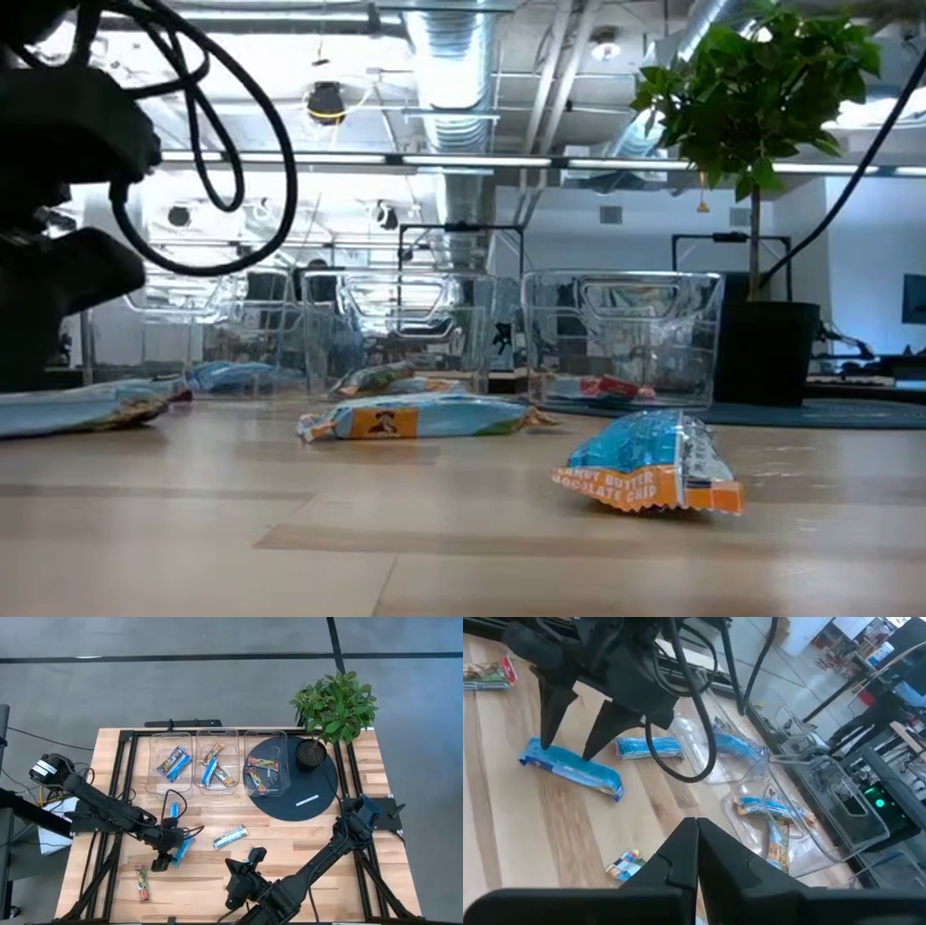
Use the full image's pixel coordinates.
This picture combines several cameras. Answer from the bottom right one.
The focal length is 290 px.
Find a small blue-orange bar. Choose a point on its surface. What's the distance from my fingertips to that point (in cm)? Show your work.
Where the fingertips would meet: at (697, 828), depth ≈ 10.9 cm
Small blue-orange bar: at (623, 868), depth ≈ 29.3 cm
Ahead = object depth - fingertip depth = 29.3 - 10.9 = 18.4 cm
Right of the fingertips ≈ -5.7 cm
Down from the fingertips ≈ 7.2 cm
Straight-line distance = √(ahead² + right² + down²) = √(18.4² + (-5.7)² + 7.2²) = 20.6 cm
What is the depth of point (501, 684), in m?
0.346
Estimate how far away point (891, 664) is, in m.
2.745
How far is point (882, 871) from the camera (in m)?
0.555
